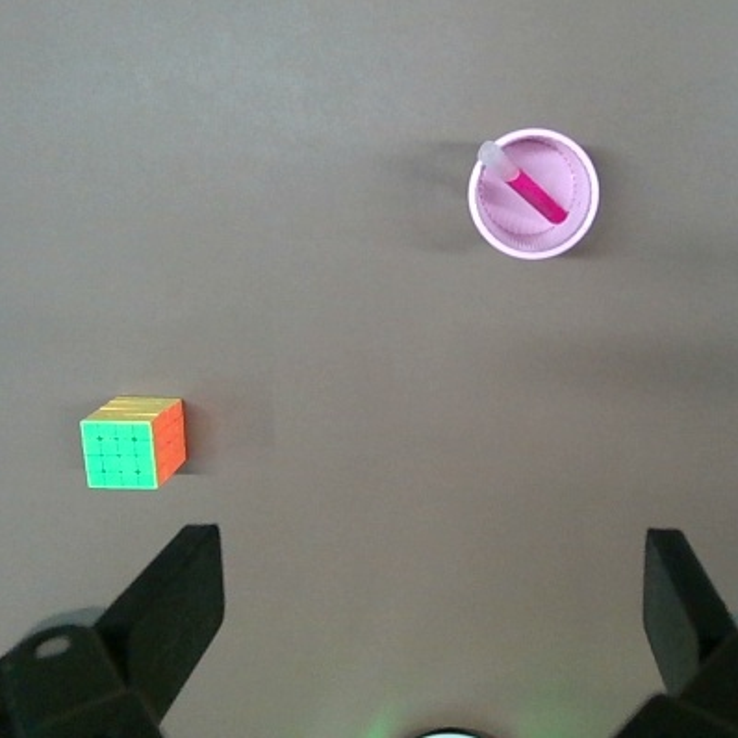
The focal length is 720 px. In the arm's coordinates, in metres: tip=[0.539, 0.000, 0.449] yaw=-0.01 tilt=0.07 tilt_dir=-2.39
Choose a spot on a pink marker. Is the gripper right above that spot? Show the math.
Pink marker: pixel (492, 154)
Where the gripper would land: (491, 304)
Gap right in the picture ≈ 0.006 m
Gap up in the picture ≈ 0.116 m
Picture right, in the arm's axes = (cos(yaw), sin(yaw)) = (cos(-0.01), sin(-0.01)) = (1.000, -0.010)
Picture up, in the arm's axes = (-sin(yaw), cos(yaw)) = (0.010, 1.000)
Move = gap right × picture right + gap up × picture up = 0.006 × (1.000, -0.010) + 0.116 × (0.010, 1.000) = (0.007, 0.116) m
Goal = tip + move = (0.539, 0.000) + (0.007, 0.116) = (0.546, 0.116) m
Distance to move = √(0.007² + 0.116²) = 0.116 m
Lined up (within 0.02 m)? 0.116 ≥ 0.02, so no
